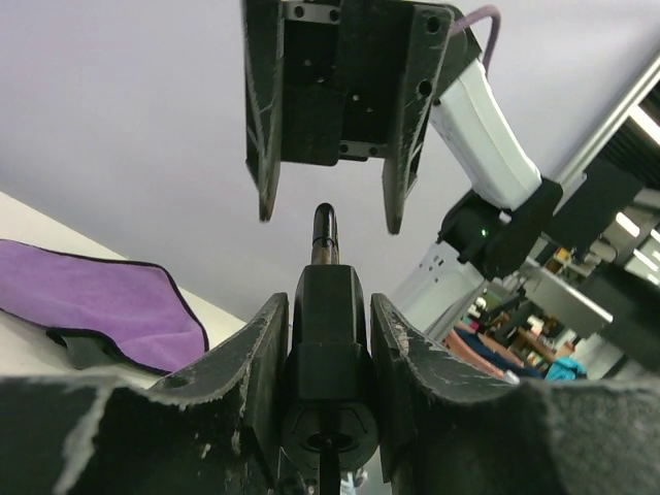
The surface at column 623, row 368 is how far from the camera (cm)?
330.4
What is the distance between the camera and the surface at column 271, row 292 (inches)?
32.5
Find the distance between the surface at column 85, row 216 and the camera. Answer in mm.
735
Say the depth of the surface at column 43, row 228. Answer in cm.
62.3
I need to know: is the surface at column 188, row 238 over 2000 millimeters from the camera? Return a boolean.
False
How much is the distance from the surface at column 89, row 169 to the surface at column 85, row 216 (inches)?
3.5
